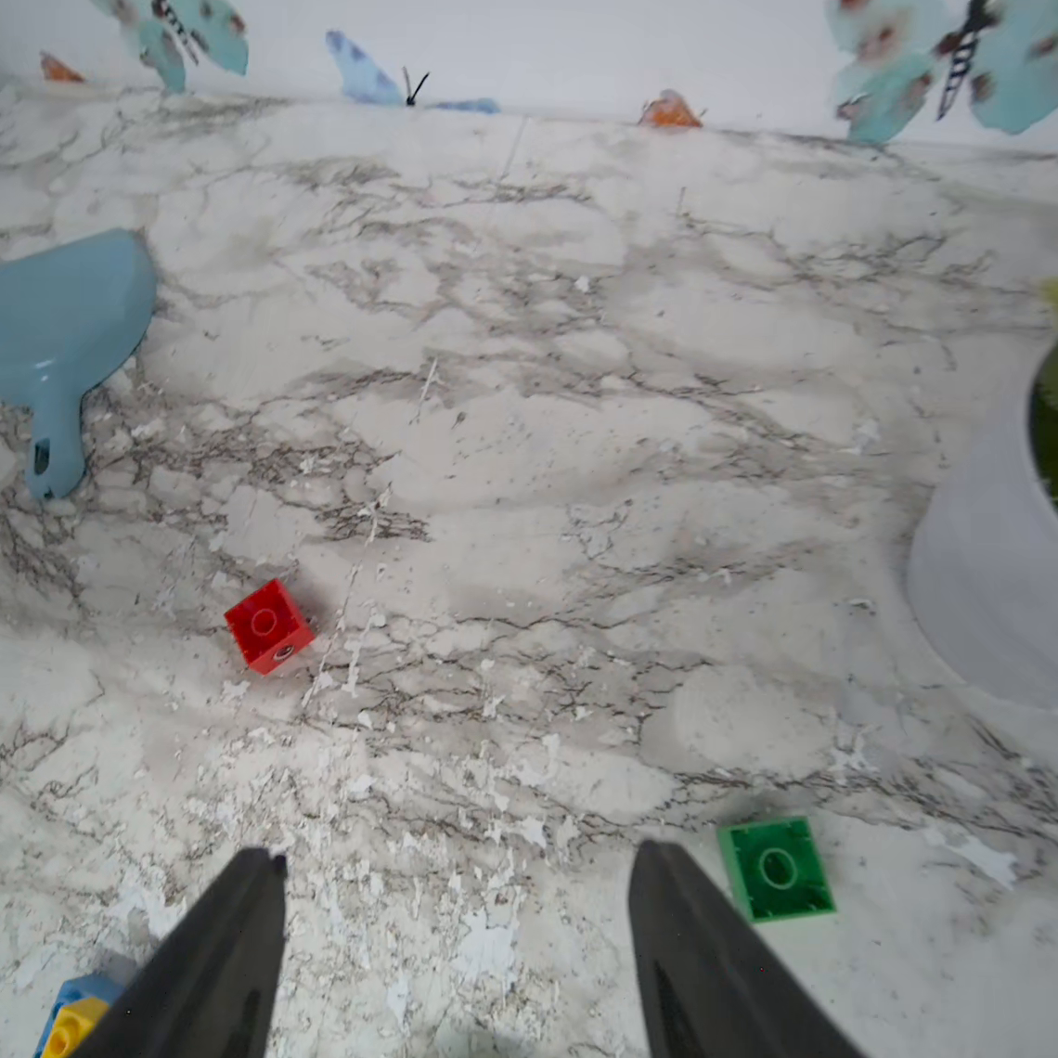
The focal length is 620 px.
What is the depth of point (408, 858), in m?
0.282
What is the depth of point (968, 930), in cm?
24.3
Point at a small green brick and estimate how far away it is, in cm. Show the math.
Pixel: (767, 850)
Endpoints: (728, 876), (820, 863)
Size in pixels = sqrt((820 - 728)^2 + (876 - 863)^2) = 93 px
Physical size ≈ 3.7 cm
Depth = focal length * physical size / size in pixels = 620 * 3.7 / 93 = 24.7 cm
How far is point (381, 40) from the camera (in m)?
0.458
